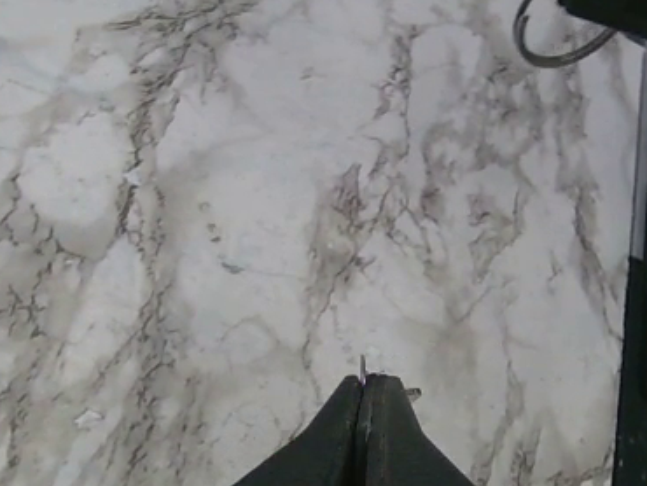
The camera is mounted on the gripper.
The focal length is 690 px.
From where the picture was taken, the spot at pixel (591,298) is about 439 mm away.
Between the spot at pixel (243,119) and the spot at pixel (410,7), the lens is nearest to the spot at pixel (243,119).
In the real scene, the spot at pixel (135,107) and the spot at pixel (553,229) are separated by 272 mm, point to point.
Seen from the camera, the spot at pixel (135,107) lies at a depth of 376 mm.
